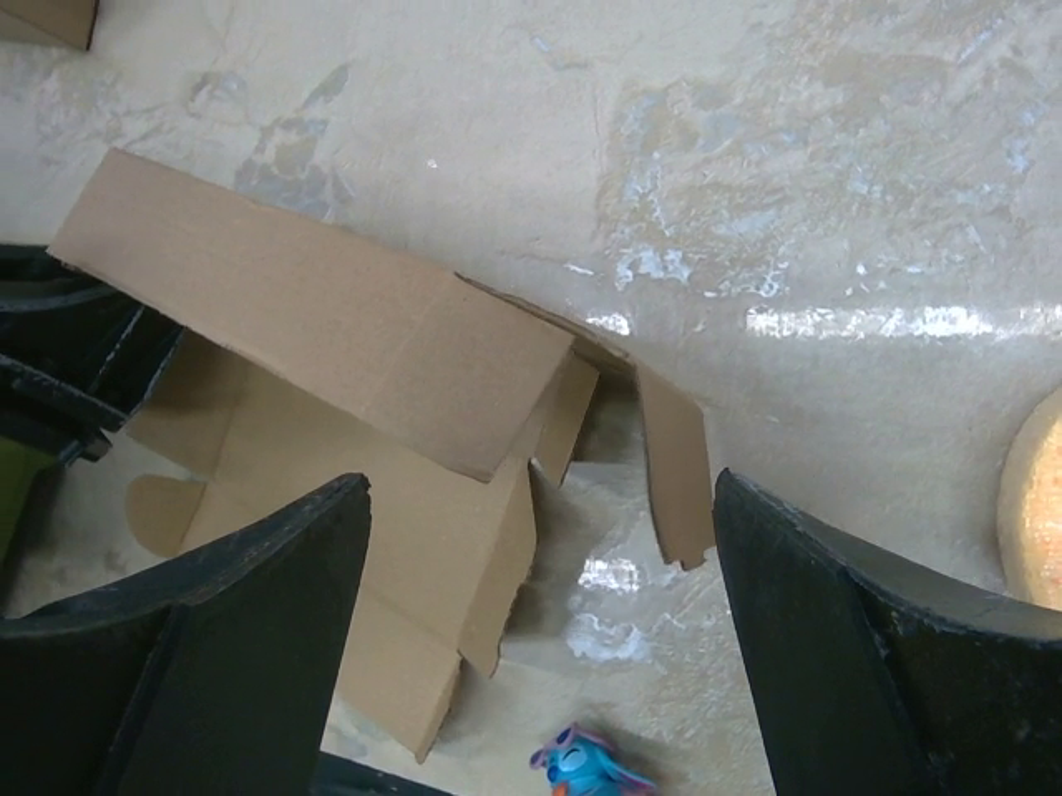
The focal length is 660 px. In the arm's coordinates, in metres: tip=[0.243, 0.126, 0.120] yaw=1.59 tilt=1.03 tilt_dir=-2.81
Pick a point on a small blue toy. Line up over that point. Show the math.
Small blue toy: at (576, 762)
Spot straight below the gripper: (672, 476)
Error right in the image ≈ -0.032 m
Error up in the image ≈ -0.104 m
Image right, in the arm's axes = (cos(yaw), sin(yaw)) = (cos(1.59), sin(1.59)) = (-0.019, 1.000)
Image up, in the arm's axes = (-sin(yaw), cos(yaw)) = (-1.000, -0.019)
Move = error right × image right + error up × image up = -0.032 × (-0.019, 1.000) + (-0.104) × (-1.000, -0.019) = (0.105, -0.030) m
New position = tip + move = (0.243, 0.126) + (0.105, -0.030) = (0.348, 0.096) m
Distance to move = √(0.105² + (-0.030)²) = 0.109 m
Lined up before moving (within 0.02 m)? 0.109 ≥ 0.02, so no
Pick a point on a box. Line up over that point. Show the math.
Box: at (352, 355)
Spot straight below the gripper: (672, 476)
Error right in the image ≈ -0.064 m
Error up in the image ≈ 0.035 m
Image right, in the arm's axes = (cos(yaw), sin(yaw)) = (cos(1.59), sin(1.59)) = (-0.019, 1.000)
Image up, in the arm's axes = (-sin(yaw), cos(yaw)) = (-1.000, -0.019)
Move = error right × image right + error up × image up = -0.064 × (-0.019, 1.000) + 0.035 × (-1.000, -0.019) = (-0.034, -0.065) m
New position = tip + move = (0.243, 0.126) + (-0.034, -0.065) = (0.209, 0.061) m
Distance to move = √((-0.034)² + (-0.065)²) = 0.073 m
Lined up before moving (within 0.02 m)? 0.073 ≥ 0.02, so no
